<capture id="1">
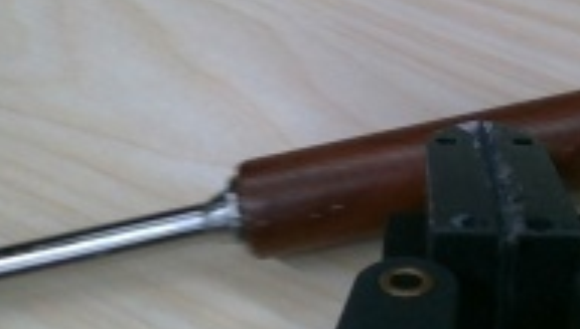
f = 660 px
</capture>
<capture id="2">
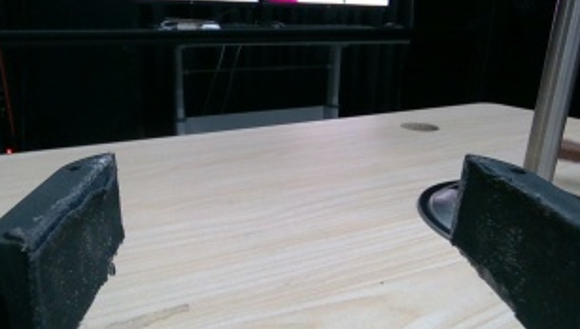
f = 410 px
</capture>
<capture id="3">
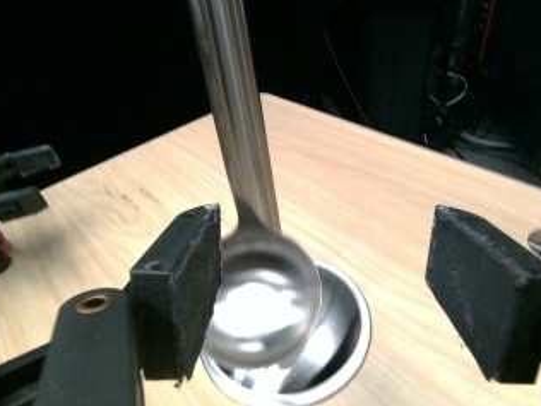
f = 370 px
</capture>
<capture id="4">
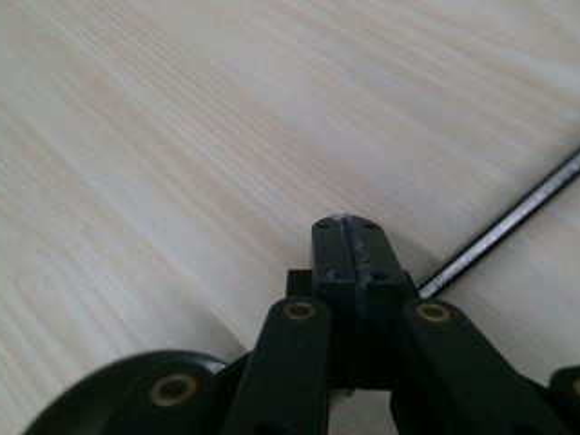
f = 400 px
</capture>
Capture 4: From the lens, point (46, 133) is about 14.4 cm away.
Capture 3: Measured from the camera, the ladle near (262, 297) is 19.2 cm away.
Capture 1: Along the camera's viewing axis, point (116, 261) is 13.0 cm out.
